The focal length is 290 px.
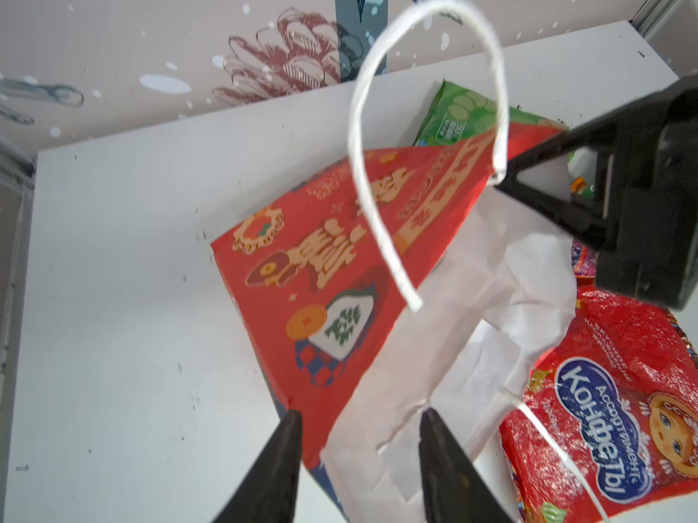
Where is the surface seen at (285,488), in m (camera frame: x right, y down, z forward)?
(-0.016, 0.055, 0.078)

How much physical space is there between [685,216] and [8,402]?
603 mm

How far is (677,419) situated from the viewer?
29.1 cm

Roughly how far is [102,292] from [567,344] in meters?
0.574

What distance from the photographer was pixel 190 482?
32.9 centimetres

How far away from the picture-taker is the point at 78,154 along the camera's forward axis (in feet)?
1.556

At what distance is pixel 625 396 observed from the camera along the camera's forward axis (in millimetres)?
295

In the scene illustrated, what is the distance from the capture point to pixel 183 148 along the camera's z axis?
1.567 ft

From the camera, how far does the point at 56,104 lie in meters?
0.441

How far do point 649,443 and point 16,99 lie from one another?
0.857m

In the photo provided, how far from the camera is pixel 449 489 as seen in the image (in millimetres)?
67

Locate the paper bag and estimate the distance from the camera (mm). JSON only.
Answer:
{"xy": [326, 272], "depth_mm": 213}

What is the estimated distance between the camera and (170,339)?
0.380 m

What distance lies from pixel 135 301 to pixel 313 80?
43.1 centimetres

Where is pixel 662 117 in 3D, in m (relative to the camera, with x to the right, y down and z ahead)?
(0.122, -0.052, 0.109)

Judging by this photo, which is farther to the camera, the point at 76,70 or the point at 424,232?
the point at 76,70

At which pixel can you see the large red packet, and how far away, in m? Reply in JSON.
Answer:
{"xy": [621, 421], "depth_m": 0.287}

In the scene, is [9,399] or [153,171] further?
[153,171]

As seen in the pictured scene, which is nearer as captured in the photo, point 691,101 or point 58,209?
point 691,101
